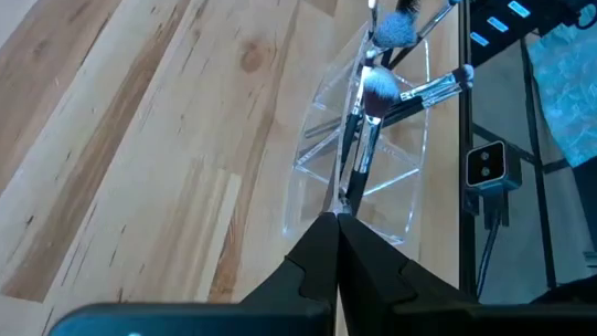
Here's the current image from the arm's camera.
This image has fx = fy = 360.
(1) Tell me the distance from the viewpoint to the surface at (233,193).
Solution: The camera is 27.3 cm from the surface at (233,193).
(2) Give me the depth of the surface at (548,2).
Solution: Roughly 64.3 cm from the viewpoint.
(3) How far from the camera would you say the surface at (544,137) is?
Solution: Close to 220.3 cm.
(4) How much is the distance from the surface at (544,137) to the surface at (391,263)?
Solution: It's about 263.7 cm.
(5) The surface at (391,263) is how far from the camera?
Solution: The camera is 7.2 cm from the surface at (391,263).
